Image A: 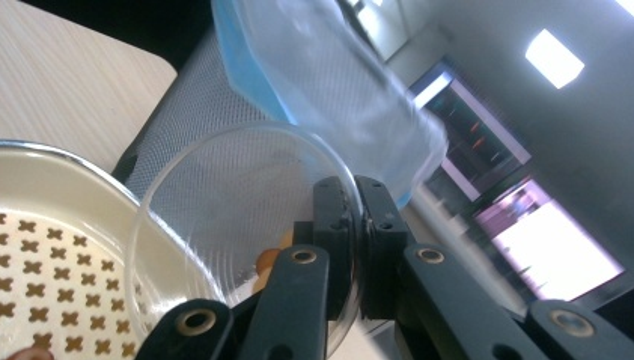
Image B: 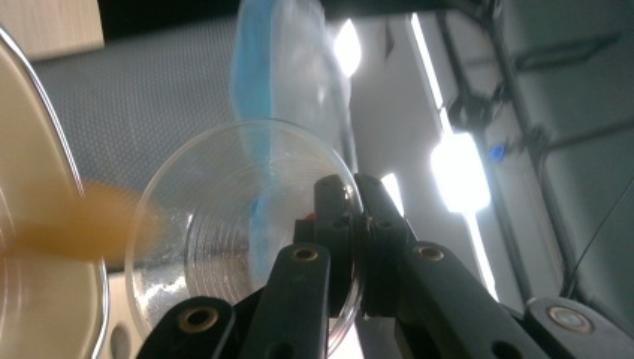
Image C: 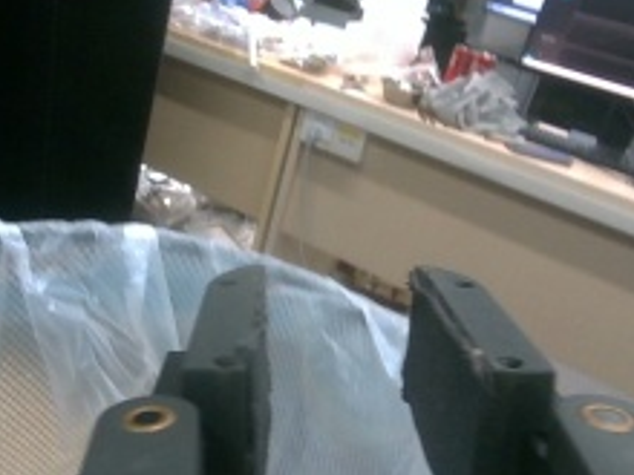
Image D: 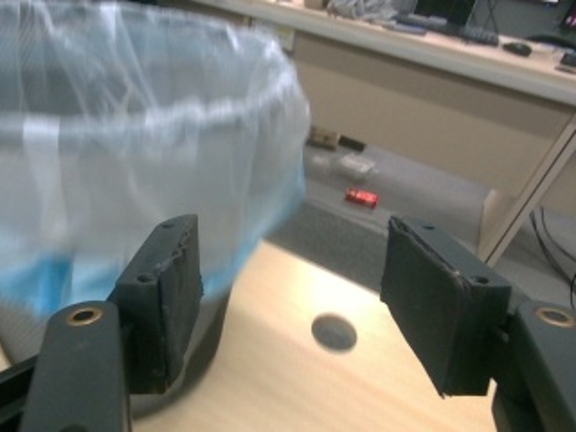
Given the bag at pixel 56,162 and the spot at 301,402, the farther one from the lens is the spot at 301,402.
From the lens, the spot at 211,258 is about 0.19 m away.
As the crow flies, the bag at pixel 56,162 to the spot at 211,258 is 0.08 m.
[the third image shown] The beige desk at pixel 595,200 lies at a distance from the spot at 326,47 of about 0.71 m.
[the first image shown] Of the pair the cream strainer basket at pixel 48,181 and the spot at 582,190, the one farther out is the spot at 582,190.
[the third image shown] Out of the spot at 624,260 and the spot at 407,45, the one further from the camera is the spot at 407,45.
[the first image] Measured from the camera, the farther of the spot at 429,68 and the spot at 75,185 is the spot at 429,68.
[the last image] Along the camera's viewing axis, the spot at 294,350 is 0.41 m out.
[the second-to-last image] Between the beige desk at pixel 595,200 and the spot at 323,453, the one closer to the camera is the spot at 323,453.
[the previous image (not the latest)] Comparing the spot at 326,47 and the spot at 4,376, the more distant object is the spot at 326,47.
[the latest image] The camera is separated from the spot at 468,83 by 1.28 m.
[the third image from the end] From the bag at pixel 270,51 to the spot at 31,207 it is 0.14 m.
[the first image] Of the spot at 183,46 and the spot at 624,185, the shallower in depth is the spot at 183,46.
